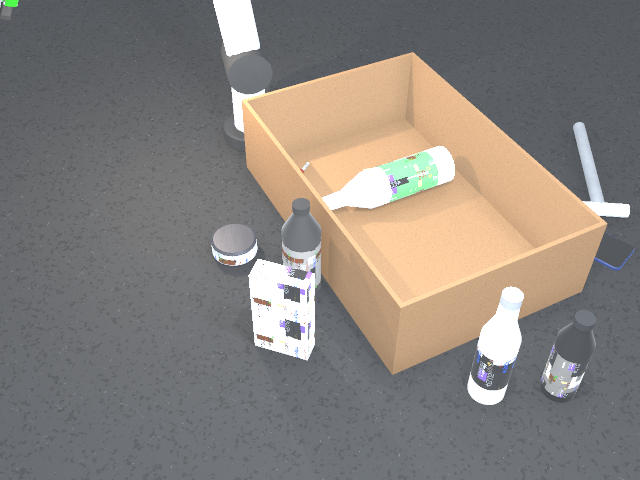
lens-to-point at [266, 145] distance	1.43m
the box at [283, 308] → the bottle at [569, 358] length	0.44m
range to the point at [245, 65]	1.50m
lens-to-point at [389, 49] distance	1.95m
3D distance between the point at [389, 49] and the hammer at [594, 180]	0.67m
